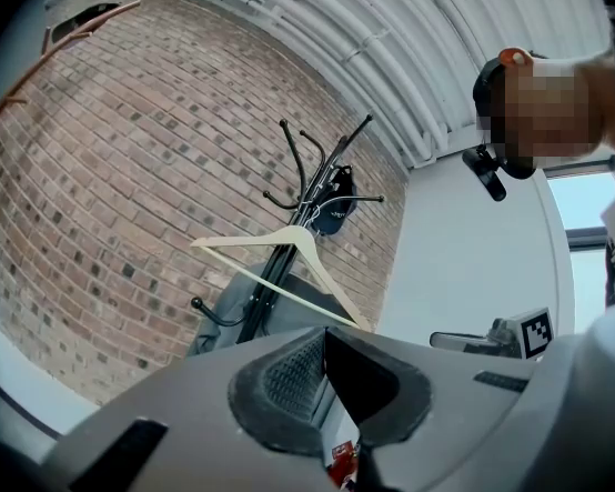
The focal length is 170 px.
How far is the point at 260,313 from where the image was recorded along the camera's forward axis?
1.196 feet

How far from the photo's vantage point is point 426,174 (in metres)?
1.279

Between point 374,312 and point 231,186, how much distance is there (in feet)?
3.600

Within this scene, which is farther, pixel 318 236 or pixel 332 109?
pixel 332 109

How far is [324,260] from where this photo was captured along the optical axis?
836 millimetres

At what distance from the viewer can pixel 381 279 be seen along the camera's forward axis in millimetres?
1081

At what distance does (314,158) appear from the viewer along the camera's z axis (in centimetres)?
83.2

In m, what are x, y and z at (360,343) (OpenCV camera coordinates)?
(0.028, 0.055, 0.082)

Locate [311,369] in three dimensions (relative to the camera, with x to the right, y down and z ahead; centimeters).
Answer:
(0.1, 7.4, 8.7)

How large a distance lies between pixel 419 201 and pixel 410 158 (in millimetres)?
387

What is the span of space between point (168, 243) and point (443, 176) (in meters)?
1.880

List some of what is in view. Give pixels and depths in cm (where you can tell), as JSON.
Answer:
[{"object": "grey garment", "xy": [230, 311], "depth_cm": 47.4}, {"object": "pale wooden hanger", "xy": [289, 267]}, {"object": "black coat rack", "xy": [312, 200], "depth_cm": 45.0}]

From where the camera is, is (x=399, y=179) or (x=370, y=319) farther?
(x=399, y=179)

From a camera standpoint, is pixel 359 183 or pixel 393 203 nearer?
pixel 359 183

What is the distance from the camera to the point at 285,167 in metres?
0.742

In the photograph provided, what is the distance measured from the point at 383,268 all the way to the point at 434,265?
35.2cm

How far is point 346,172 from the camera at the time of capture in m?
0.636

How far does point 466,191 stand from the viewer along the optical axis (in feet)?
3.026
